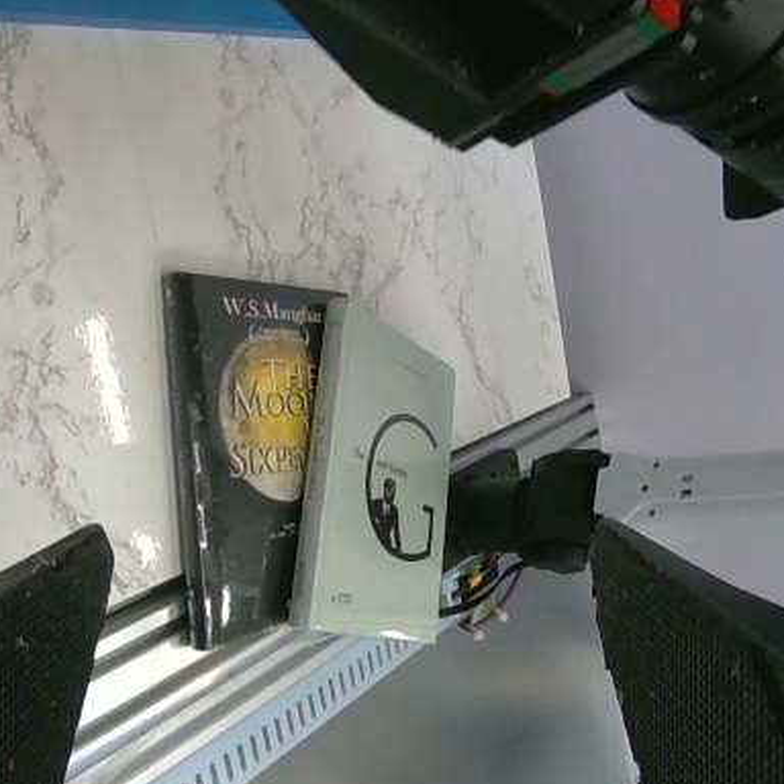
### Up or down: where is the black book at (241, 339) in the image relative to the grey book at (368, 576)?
up

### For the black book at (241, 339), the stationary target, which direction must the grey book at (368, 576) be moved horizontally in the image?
left

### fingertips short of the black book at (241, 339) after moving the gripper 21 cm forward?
yes

